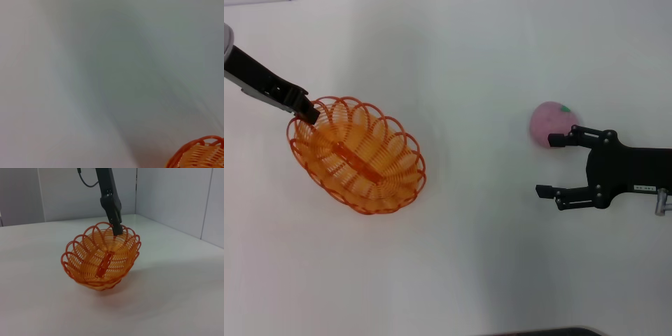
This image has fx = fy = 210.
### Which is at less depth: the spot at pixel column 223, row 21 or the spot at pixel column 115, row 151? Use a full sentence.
For the spot at pixel column 223, row 21 versus the spot at pixel column 115, row 151, closer to the camera is the spot at pixel column 115, row 151.

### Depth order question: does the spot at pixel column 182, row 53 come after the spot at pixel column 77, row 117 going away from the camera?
yes

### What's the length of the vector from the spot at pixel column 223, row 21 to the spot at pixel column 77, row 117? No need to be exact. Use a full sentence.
The spot at pixel column 77, row 117 lies at a distance from the spot at pixel column 223, row 21 of about 0.30 meters.

